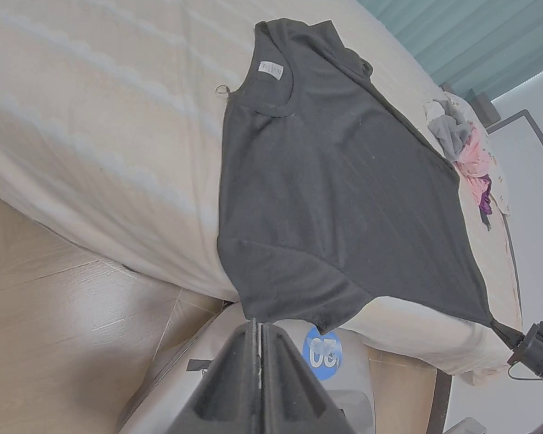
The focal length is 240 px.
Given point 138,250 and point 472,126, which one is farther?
point 472,126

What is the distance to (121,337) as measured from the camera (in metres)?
0.438

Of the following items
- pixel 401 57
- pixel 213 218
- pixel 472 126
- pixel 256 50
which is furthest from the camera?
pixel 401 57

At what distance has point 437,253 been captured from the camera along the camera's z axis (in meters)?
0.362

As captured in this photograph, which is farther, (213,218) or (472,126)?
(472,126)

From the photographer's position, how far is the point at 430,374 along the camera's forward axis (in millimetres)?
1001

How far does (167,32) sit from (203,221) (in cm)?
21.3

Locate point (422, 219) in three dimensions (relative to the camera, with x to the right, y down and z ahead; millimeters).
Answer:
(253, 6, 362)

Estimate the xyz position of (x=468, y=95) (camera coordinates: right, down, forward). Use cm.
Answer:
(156.1, -92.7, 141.0)

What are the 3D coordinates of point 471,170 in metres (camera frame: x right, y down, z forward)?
(0.664, -0.147, 0.643)

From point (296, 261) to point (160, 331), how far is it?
0.451 m

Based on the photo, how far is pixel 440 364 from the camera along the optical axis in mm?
643

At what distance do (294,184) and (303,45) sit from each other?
28.9cm

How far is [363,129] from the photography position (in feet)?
1.141

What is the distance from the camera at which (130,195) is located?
0.178 meters

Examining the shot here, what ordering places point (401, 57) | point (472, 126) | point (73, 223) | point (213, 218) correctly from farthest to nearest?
point (401, 57) > point (472, 126) > point (73, 223) > point (213, 218)

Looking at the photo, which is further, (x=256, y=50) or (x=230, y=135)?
(x=256, y=50)

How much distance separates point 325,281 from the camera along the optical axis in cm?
23.9

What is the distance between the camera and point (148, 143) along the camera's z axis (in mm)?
167

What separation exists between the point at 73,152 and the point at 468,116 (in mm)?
1675

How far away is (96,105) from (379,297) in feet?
1.109

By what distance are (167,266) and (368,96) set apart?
0.450 metres

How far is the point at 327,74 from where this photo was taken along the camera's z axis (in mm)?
352
